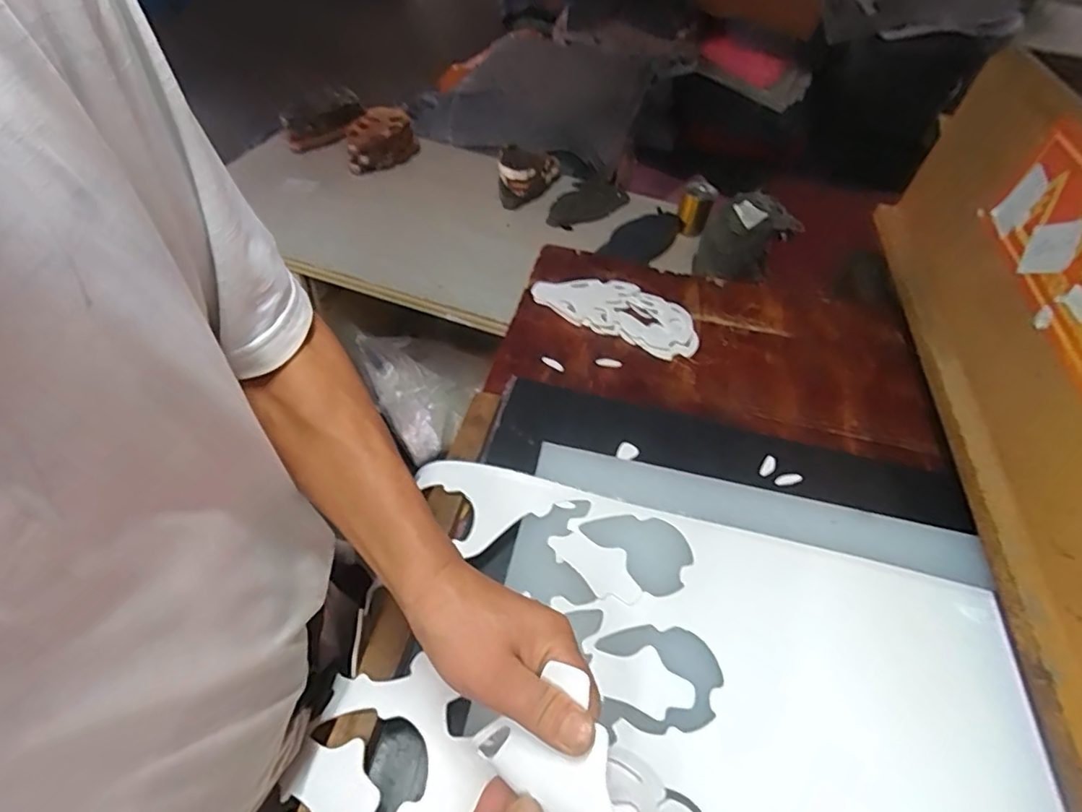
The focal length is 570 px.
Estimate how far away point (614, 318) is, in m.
0.827
